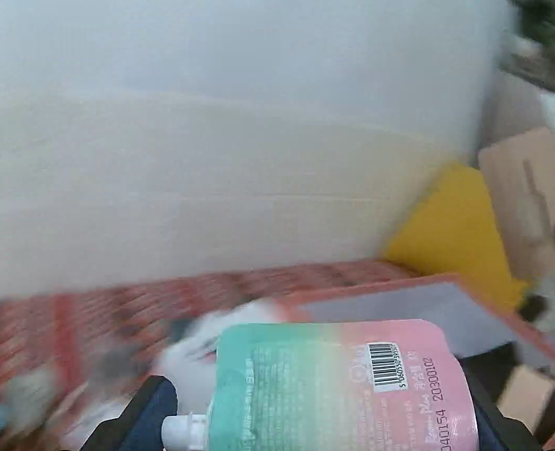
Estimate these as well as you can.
What's the z-distance of the teal-and-pink spouted pouch at 341,441 from the camera? Roughly is fine. Say it as you would aloud.
Seventy-two millimetres
What's the camera depth reading for the red patterned cloth at 26,336? Roughly is fine. Say it as you would aloud.
Three hundred eighty-two millimetres
